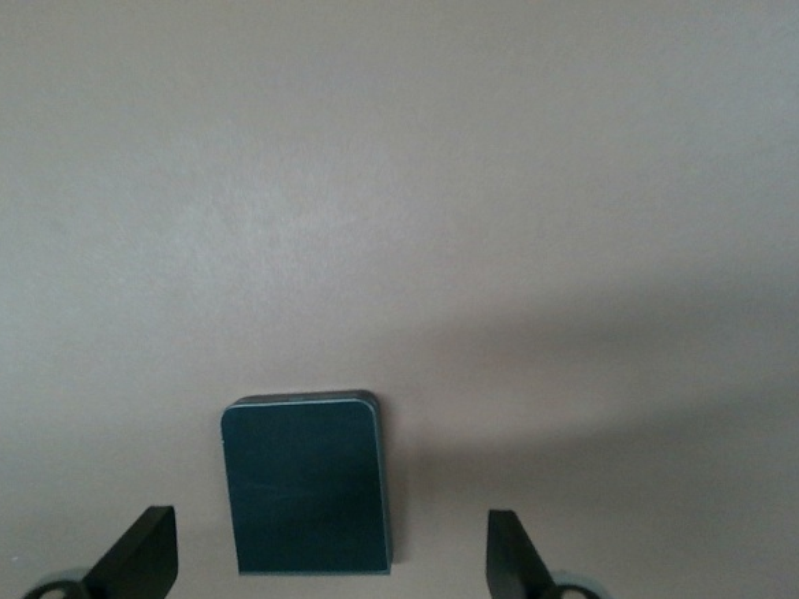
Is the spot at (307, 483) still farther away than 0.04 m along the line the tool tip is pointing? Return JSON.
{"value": true}

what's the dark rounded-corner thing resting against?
a plain pale greyish surface

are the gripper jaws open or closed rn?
The gripper jaws are open, with a wide gap between them.

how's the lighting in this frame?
It's fairly dim, with a soft glare on the pale surface and blurry shadows toward the right.

